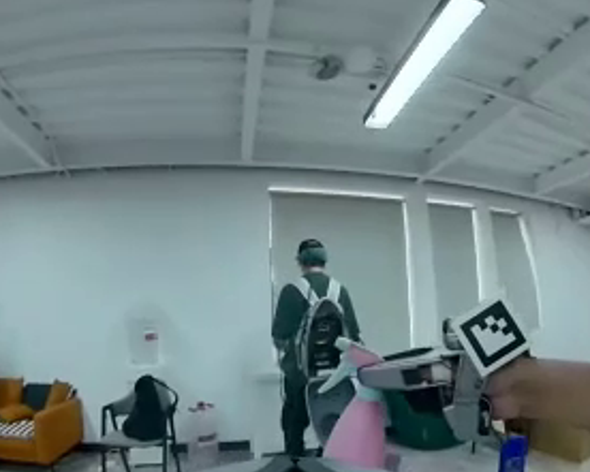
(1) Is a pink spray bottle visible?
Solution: yes
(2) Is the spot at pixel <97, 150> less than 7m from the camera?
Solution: yes
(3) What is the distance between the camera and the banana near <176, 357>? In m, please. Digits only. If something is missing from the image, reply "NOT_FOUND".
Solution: NOT_FOUND
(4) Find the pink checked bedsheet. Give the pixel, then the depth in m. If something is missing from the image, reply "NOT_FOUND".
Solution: NOT_FOUND
